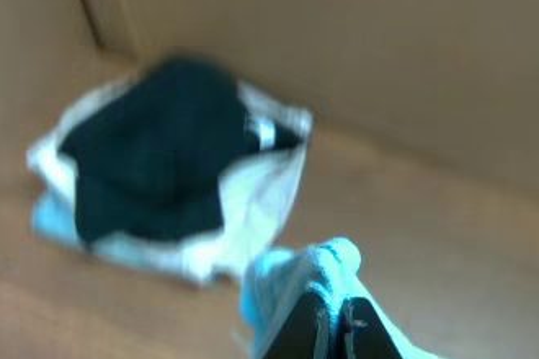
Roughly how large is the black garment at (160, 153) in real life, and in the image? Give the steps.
Real span ≈ 18.8 cm
Endpoints: (77, 178), (246, 128)
Span in pixels = √((246 - 77)² + (178 - 128)²) = 176 px
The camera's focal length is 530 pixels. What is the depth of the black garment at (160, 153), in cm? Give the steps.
Distance from the camera = focal length × real span / span in pixels = 530 × 18.8 / 176 = 56.6 cm
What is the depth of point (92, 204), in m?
0.57
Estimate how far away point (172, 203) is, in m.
0.57
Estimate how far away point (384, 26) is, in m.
0.62
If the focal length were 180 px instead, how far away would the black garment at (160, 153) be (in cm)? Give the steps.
Distance from the camera = focal length × real span / span in pixels = 180 × 18.8 / 176 = 19.2 cm
